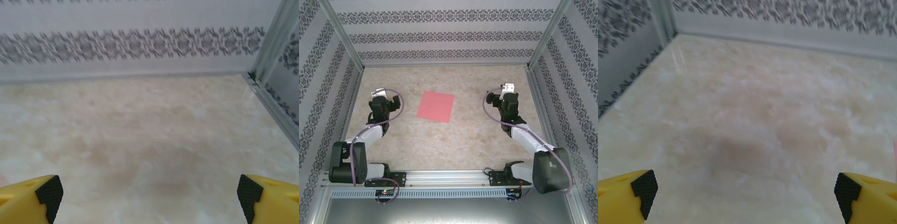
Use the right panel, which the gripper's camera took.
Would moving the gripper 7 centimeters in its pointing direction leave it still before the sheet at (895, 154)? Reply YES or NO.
YES
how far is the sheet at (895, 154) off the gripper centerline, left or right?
Laterally, the sheet at (895, 154) lies away from the gripper tips by 20 centimeters right.
